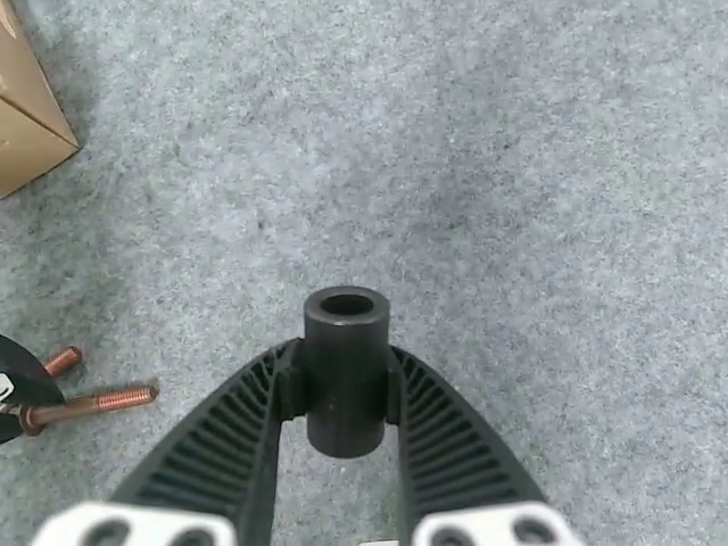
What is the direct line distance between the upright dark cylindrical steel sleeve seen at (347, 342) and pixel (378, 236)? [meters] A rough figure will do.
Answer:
It's about 0.18m.
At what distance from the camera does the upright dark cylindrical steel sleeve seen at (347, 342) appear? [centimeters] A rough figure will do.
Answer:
It's about 11cm away.
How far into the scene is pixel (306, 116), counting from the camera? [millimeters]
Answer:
Looks like 304mm.
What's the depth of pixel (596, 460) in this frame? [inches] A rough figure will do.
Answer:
Roughly 10in from the viewpoint.
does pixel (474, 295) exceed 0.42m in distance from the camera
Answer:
No.
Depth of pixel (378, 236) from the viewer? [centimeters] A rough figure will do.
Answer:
The camera is 28cm from pixel (378, 236).
